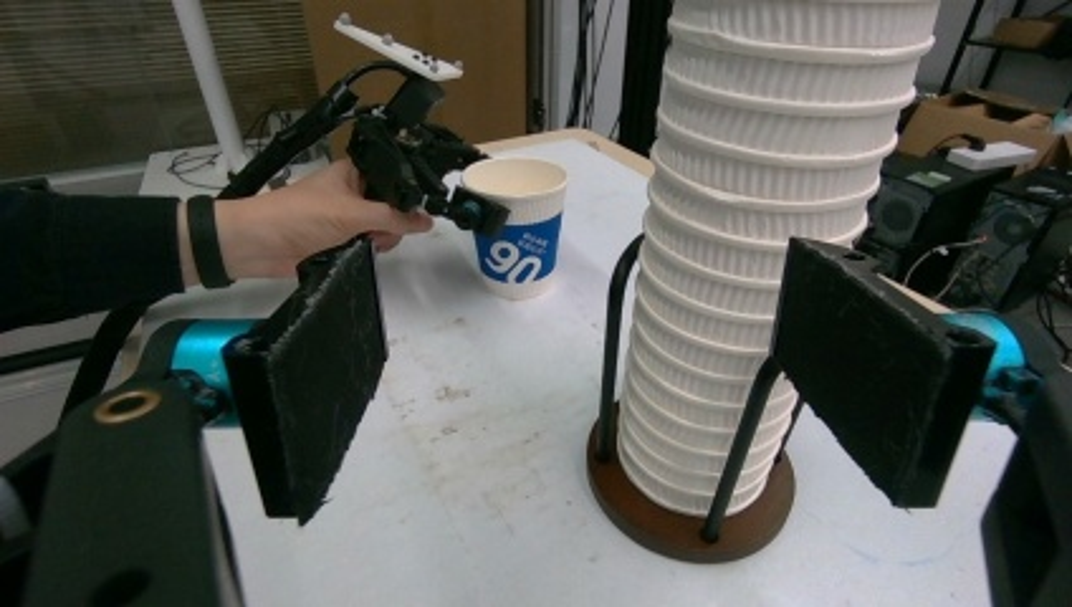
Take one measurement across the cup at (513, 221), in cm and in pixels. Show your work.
Actual size ≈ 10.9 cm
Endpoints: (513, 158), (513, 297)
Apparent size = 297 - 158 = 139 px
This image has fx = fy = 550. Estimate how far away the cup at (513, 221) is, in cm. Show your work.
Distance = focal length × actual size / apparent size = 550 × 10.9 / 139 = 43.1 cm
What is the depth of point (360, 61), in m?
1.759
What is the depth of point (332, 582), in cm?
24.6
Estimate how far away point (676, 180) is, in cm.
18.7
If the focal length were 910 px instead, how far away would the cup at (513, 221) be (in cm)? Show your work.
Distance = focal length × actual size / apparent size = 910 × 10.9 / 139 = 71.4 cm
